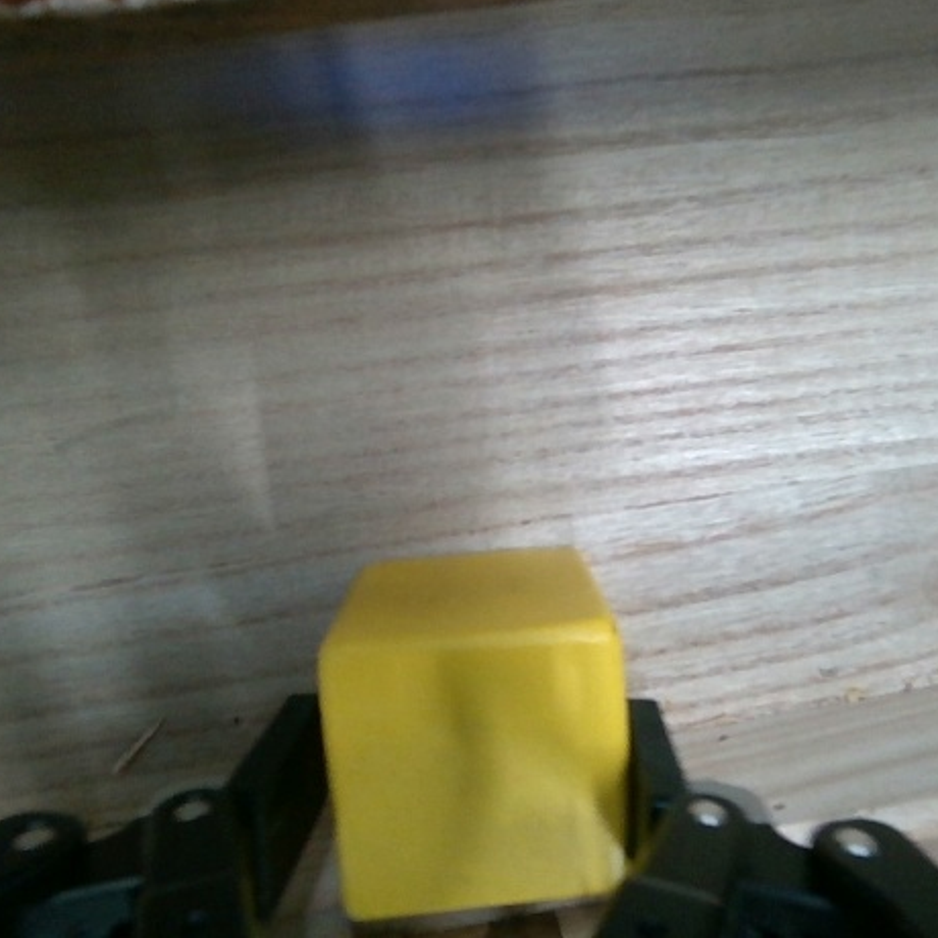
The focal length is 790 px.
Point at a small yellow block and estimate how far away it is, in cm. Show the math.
Pixel: (470, 667)
Endpoints: (327, 747), (628, 715)
Size in pixels = sqrt((628 - 327)**2 + (747 - 715)**2) = 303 px
True size ~ 4.9 cm
Depth = focal length * true size / size in pixels = 790 * 4.9 / 303 = 12.8 cm
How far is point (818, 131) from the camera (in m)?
0.164
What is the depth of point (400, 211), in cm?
15.9
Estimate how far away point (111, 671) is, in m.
0.169
